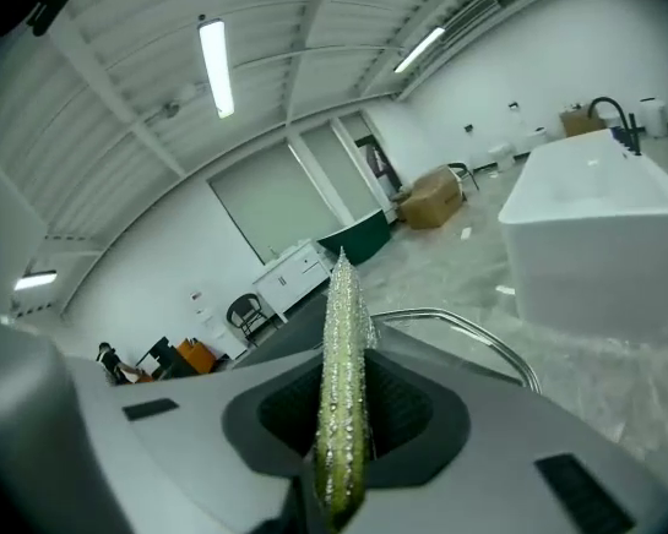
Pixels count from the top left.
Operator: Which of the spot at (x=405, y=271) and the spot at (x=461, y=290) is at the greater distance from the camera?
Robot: the spot at (x=405, y=271)
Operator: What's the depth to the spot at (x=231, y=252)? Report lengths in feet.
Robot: roughly 9.2 ft
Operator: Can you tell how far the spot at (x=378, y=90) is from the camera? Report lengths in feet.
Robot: roughly 9.8 ft
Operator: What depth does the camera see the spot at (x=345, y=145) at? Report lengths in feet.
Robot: roughly 10.9 ft
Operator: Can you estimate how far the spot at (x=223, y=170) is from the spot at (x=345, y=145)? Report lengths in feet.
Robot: roughly 7.8 ft
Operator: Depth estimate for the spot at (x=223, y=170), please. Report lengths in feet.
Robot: roughly 8.9 ft
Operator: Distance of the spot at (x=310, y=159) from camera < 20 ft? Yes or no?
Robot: yes
